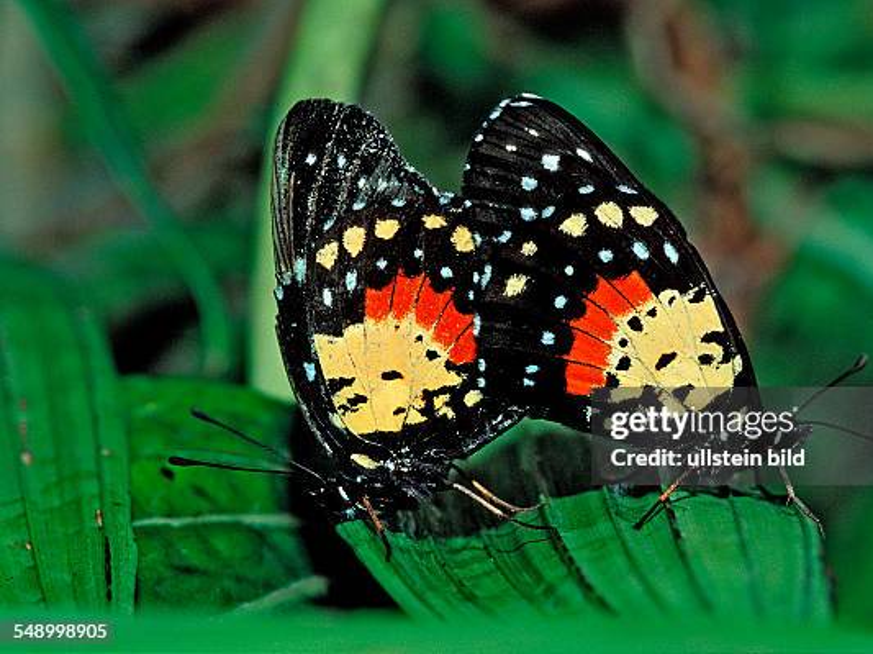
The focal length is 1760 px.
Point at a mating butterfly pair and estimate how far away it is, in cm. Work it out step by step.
Location: (475, 295)
Edges: (279, 302), (714, 289)
Span in the image = √((714 - 279)² + (302 - 289)²) = 435 px
Actual span ≈ 3.2 cm
Distance = focal length × actual span / span in the image = 1760 × 3.2 / 435 = 12.9 cm
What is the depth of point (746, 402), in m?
0.129
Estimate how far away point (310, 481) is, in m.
0.127
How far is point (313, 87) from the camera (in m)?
0.146
